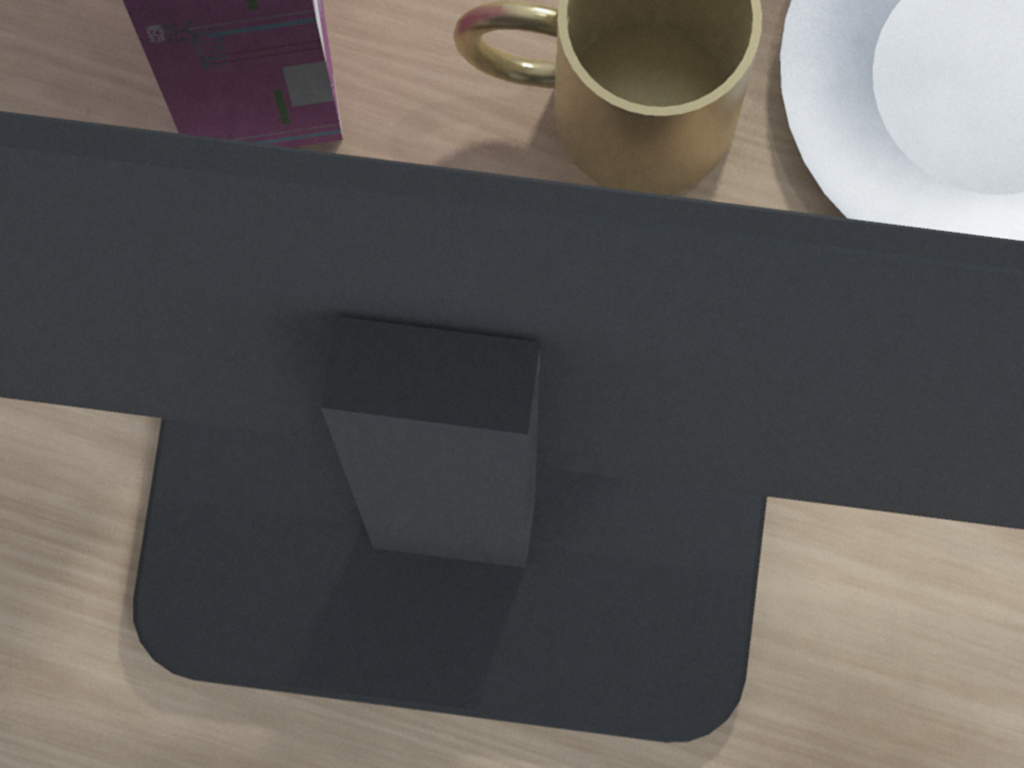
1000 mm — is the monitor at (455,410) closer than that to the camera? Yep
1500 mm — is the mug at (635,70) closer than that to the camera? Yep
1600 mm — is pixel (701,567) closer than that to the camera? Yep
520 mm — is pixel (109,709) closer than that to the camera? Nope
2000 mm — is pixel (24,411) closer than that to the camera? Yep
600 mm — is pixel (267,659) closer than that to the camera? Nope
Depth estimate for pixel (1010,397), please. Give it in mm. ~745 mm
